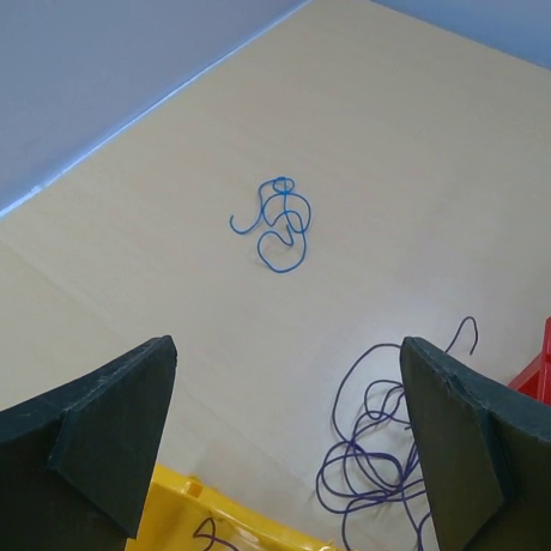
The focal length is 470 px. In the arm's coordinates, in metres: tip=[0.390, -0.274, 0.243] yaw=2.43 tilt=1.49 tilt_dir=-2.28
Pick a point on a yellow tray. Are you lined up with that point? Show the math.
Yellow tray: pixel (191, 520)
Going straight down, the gripper lands at: (301, 495)
Gap right in the image ~ -0.076 m
Gap up in the image ~ -0.017 m
Image right, in the arm's axes = (cos(yaw), sin(yaw)) = (cos(2.43), sin(2.43)) = (-0.757, 0.653)
Image up, in the arm's axes = (-sin(yaw), cos(yaw)) = (-0.653, -0.757)
Move = gap right * image right + gap up * image up = -0.076 * (-0.757, 0.653) + (-0.017) * (-0.653, -0.757) = (0.069, -0.037) m
New position = tip + move = (0.390, -0.274) + (0.069, -0.037) = (0.459, -0.311) m
Distance to move = sqrt(0.069**2 + (-0.037)**2) = 0.078 m
Lined up (within 0.02 m)? 0.078 >= 0.02, so no
